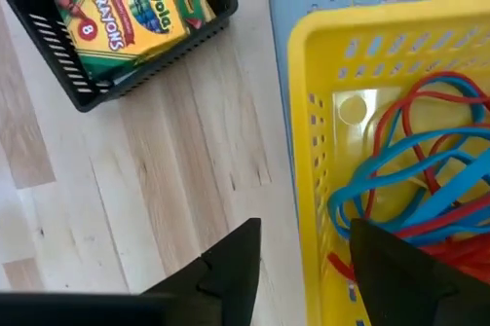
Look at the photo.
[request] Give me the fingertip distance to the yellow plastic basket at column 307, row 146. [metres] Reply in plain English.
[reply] Straight-line range from the fingertips to the yellow plastic basket at column 307, row 146: 0.032 m.
